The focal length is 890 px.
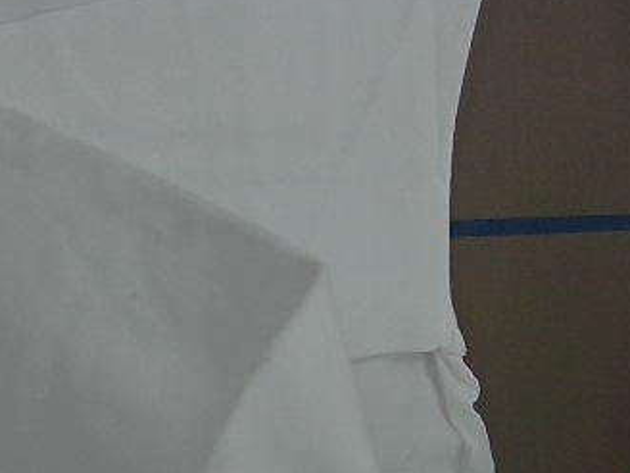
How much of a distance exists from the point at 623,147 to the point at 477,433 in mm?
205

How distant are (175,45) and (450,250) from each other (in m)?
0.186

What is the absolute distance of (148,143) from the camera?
0.419 meters

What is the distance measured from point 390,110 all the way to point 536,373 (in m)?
0.181

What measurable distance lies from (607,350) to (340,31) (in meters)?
0.259

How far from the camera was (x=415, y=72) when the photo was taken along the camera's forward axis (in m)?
0.481

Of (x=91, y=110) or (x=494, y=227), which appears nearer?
(x=91, y=110)

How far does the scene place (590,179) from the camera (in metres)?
0.544

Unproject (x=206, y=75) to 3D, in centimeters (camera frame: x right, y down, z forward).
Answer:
(-5.2, -7.7, 43.2)

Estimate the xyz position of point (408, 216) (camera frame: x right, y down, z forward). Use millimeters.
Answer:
(50, -11, 477)

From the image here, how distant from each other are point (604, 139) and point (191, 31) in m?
0.269

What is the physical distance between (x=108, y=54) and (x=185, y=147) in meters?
0.054

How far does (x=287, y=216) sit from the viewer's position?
0.449 m

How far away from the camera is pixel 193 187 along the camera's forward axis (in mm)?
428

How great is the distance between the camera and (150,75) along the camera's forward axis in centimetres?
42.1

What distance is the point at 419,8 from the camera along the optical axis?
48.3 cm

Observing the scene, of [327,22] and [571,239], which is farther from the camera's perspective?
[571,239]

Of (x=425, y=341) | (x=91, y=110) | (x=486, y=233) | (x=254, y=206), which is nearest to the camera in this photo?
(x=91, y=110)

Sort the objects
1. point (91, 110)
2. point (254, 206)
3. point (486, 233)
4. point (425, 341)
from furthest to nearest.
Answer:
point (486, 233)
point (425, 341)
point (254, 206)
point (91, 110)

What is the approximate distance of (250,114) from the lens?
0.441 meters

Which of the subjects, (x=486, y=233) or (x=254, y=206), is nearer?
(x=254, y=206)

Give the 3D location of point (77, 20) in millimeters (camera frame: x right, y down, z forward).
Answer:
(-107, -97, 407)

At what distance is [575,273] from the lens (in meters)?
0.539
